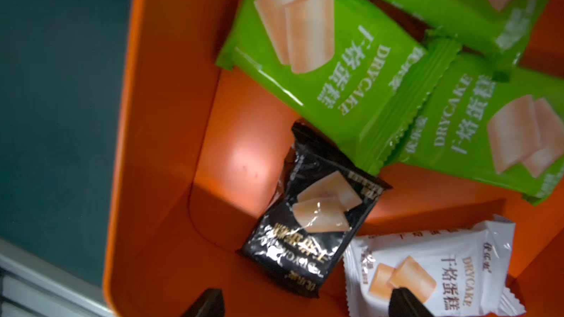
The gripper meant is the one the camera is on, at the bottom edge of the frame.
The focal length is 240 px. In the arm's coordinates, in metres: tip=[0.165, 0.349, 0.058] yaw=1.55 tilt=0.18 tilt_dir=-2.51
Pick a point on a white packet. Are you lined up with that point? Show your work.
White packet: at (432, 274)
Going straight down, the gripper lands at: (302, 263)
Offset right in the picture ≈ 0.065 m
Offset up in the picture ≈ -0.004 m
Picture right, in the arm's axes = (cos(yaw), sin(yaw)) = (cos(1.55), sin(1.55)) = (0.021, 1.000)
Picture up, in the arm's axes = (-sin(yaw), cos(yaw)) = (-1.000, 0.021)
Move = offset right · picture right + offset up · picture up = 0.065 · (0.021, 1.000) + (-0.004) · (-1.000, 0.021) = (0.005, 0.065) m
Goal = tip + move = (0.165, 0.349) + (0.005, 0.065) = (0.170, 0.414) m
Length of the move = √(0.005² + 0.065²) = 0.065 m
Lined up (within 0.02 m)? 0.065 ≥ 0.02, so no
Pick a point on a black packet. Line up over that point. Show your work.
Black packet: at (313, 219)
Going straight down, the gripper lands at: (302, 263)
Offset right in the picture ≈ 0.005 m
Offset up in the picture ≈ 0.024 m
Picture right, in the arm's axes = (cos(yaw), sin(yaw)) = (cos(1.55), sin(1.55)) = (0.021, 1.000)
Picture up, in the arm's axes = (-sin(yaw), cos(yaw)) = (-1.000, 0.021)
Move = offset right · picture right + offset up · picture up = 0.005 · (0.021, 1.000) + 0.024 · (-1.000, 0.021) = (-0.024, 0.006) m
Goal = tip + move = (0.165, 0.349) + (-0.024, 0.006) = (0.141, 0.355) m
Length of the move = √((-0.024)² + 0.006²) = 0.025 m
Lined up before the move (within 0.02 m)? 0.025 ≥ 0.02, so no
